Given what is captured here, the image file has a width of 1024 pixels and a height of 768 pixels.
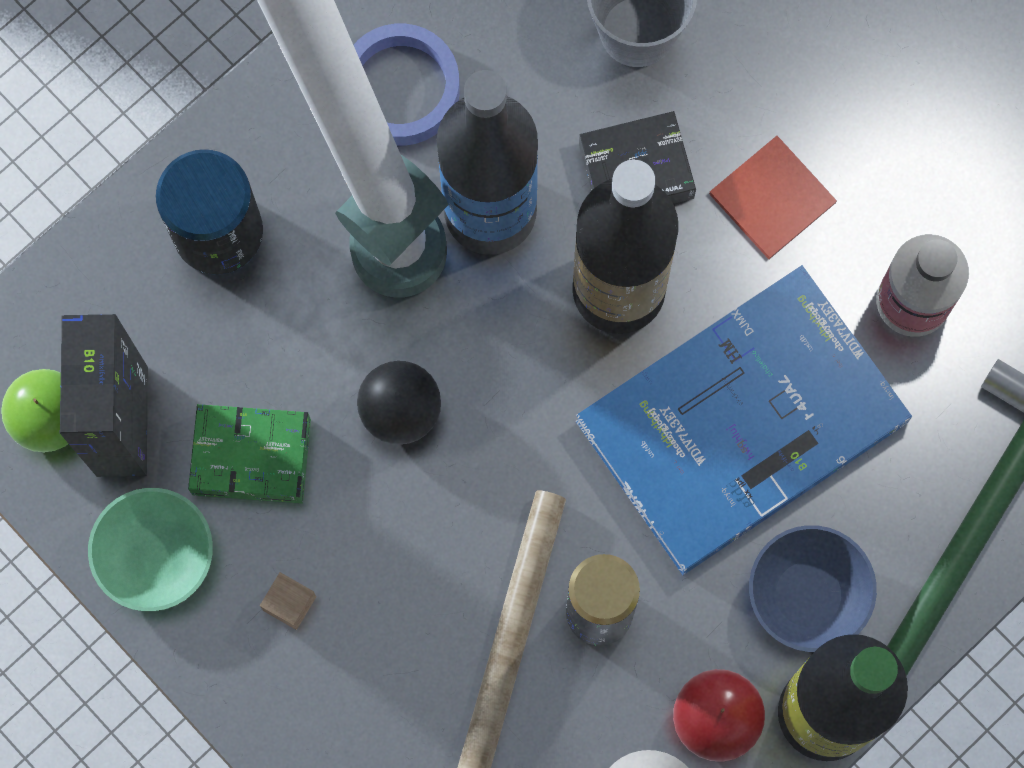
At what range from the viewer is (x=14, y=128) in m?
2.978

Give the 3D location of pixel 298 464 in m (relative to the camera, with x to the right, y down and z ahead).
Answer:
(-0.169, 0.064, 2.106)

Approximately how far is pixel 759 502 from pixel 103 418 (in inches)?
20.45

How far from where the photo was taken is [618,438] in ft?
6.933

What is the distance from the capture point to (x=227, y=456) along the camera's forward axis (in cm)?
210.8

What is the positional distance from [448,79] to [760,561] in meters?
0.470

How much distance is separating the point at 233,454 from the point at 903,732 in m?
1.009

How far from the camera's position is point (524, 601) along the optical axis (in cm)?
208.5

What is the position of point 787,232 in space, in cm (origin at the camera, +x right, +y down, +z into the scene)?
(22.4, -12.3, 216.8)

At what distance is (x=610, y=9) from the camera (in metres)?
2.212

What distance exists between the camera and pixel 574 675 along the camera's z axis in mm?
2098

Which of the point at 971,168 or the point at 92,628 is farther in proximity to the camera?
the point at 92,628

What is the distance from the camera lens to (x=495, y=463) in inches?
84.06

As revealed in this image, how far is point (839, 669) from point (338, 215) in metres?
0.523

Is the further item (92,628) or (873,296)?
(92,628)

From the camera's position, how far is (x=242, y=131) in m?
2.197
